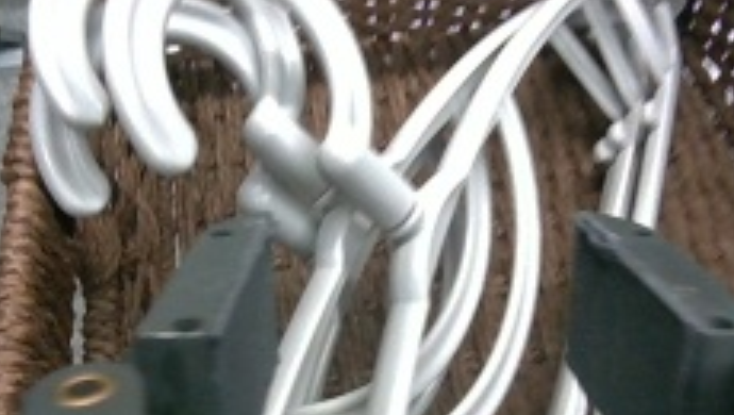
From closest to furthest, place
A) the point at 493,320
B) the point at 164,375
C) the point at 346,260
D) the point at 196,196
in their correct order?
1. the point at 164,375
2. the point at 346,260
3. the point at 493,320
4. the point at 196,196

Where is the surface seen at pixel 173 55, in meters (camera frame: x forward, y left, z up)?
(0.302, 0.084, 0.066)

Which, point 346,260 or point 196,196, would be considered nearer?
point 346,260

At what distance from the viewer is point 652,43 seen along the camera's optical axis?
0.919 feet

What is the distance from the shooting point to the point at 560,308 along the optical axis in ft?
0.848

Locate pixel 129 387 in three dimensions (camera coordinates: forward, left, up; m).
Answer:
(0.070, 0.024, -0.018)

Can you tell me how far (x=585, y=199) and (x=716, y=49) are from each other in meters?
0.100

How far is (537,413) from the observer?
237 mm

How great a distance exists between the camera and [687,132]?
1.008ft

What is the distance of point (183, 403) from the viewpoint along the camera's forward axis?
7.5 cm

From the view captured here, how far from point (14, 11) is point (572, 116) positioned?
129.2 centimetres

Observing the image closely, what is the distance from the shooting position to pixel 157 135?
13.8 centimetres

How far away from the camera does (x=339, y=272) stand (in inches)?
6.66

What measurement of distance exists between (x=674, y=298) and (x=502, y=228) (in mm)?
198

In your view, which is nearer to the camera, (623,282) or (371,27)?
(623,282)

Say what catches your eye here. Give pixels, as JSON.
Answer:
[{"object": "hanger necks", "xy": [339, 177]}]

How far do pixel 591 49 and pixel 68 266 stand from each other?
0.738 feet

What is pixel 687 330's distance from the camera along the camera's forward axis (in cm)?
7.2
